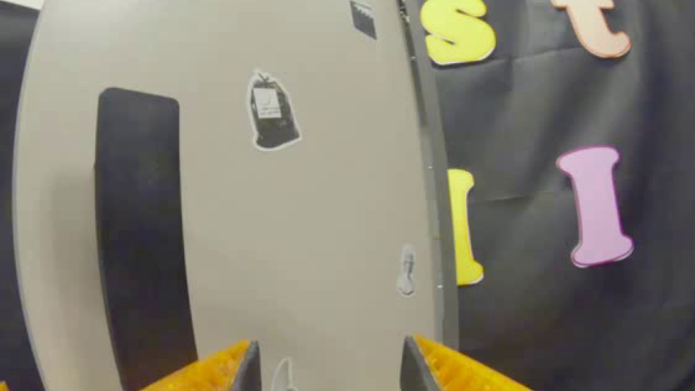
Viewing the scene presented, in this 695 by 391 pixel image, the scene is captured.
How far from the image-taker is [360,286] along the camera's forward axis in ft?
0.940

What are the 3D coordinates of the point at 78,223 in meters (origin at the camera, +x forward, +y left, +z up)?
(0.131, 0.106, -0.013)

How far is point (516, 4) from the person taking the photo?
0.884 meters

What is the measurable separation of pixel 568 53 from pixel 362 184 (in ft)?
2.774

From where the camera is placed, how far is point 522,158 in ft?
2.782

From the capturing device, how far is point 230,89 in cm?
20.7

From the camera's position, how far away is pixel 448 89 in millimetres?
916

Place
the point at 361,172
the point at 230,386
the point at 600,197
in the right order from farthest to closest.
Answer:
the point at 600,197 > the point at 361,172 > the point at 230,386

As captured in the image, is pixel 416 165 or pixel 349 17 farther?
pixel 416 165

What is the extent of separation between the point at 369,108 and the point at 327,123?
2.61 inches

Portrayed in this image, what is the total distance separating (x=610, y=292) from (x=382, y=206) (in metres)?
0.759

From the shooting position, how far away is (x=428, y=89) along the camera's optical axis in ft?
1.367

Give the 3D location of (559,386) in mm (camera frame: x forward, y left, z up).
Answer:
(777, -534, -534)

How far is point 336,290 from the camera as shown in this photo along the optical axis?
263 mm

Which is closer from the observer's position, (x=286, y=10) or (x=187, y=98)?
(x=187, y=98)

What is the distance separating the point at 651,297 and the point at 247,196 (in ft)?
3.163

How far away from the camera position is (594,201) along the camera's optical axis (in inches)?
30.22

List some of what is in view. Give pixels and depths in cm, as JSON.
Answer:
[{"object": "half-open cabinet door", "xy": [267, 255], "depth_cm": 21.6}]
